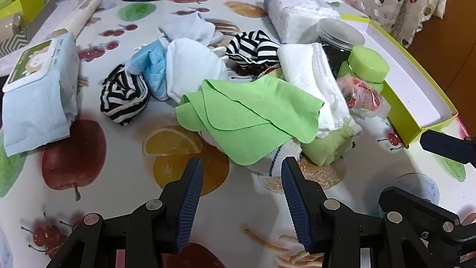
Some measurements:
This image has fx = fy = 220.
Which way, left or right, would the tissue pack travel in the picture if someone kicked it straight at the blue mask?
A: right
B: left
B
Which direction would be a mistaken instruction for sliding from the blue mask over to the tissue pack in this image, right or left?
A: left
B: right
A
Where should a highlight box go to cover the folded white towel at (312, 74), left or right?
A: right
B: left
A
